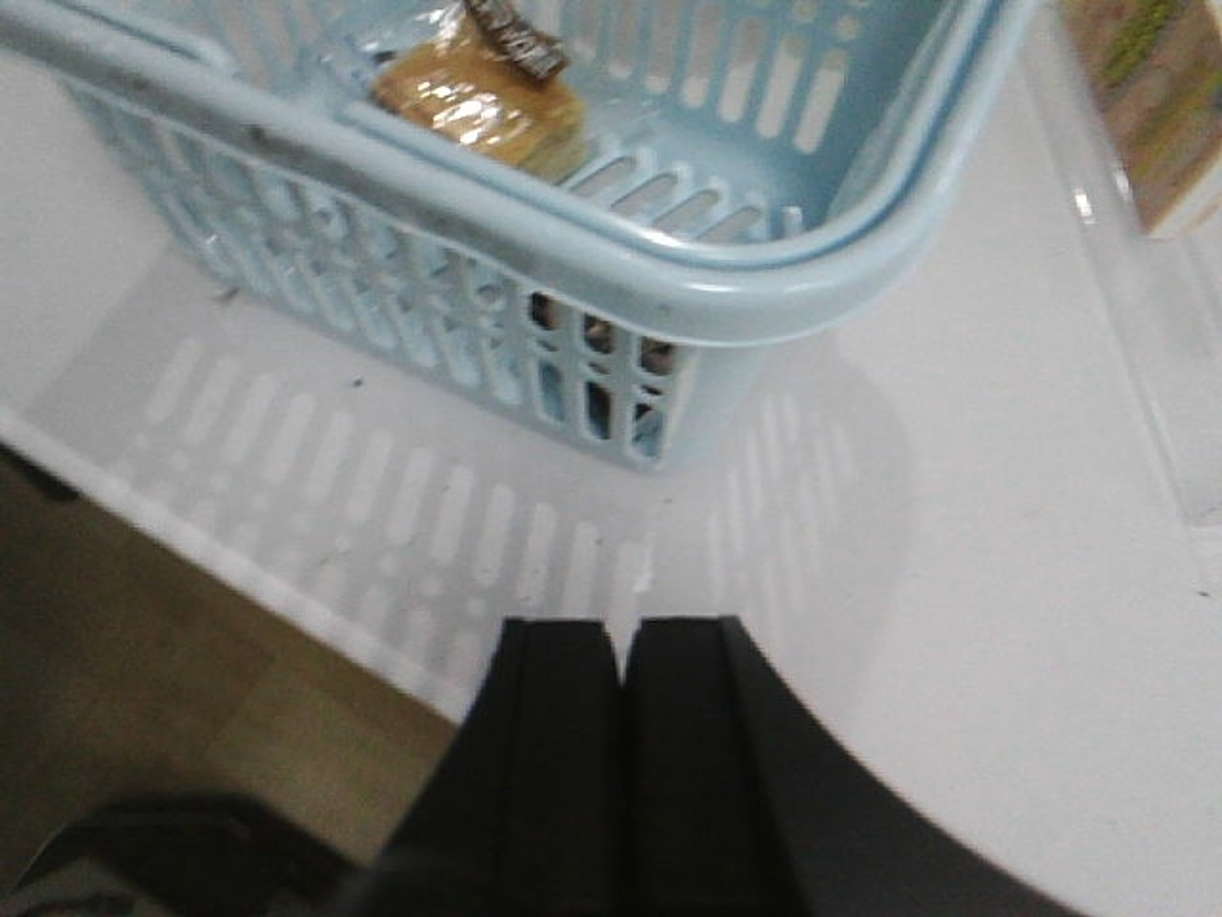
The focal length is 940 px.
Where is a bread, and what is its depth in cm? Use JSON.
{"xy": [451, 85], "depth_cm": 40.1}
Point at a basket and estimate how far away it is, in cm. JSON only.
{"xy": [778, 142], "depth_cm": 42.9}
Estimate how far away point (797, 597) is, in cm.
37.3
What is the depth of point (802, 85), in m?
0.399
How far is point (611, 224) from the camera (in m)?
0.212
